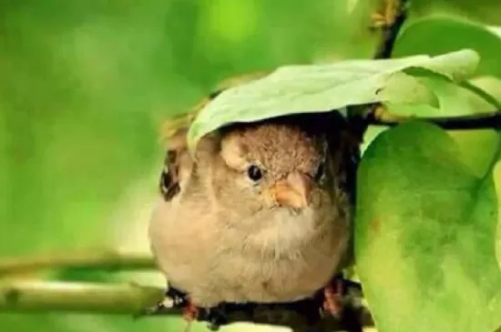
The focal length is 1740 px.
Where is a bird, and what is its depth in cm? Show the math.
Location: (256, 210)
Edges: (161, 270), (358, 146)
Size in pixels = √((358 − 161)² + (270 − 146)²) = 233 px
Real size ≈ 8.0 cm
Distance from the camera = focal length × real size ÷ size in pixels = 1740 × 8.0 ÷ 233 = 59.7 cm
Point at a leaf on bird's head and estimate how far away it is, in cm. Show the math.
Location: (326, 90)
Edges: (195, 117), (476, 60)
Size in pixels = √((476 − 195)² + (117 − 60)²) = 287 px
Real size ≈ 7.5 cm
Distance from the camera = focal length × real size ÷ size in pixels = 1740 × 7.5 ÷ 287 = 45.5 cm
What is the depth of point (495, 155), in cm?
50.6
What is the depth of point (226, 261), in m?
0.598
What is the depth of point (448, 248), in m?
0.482
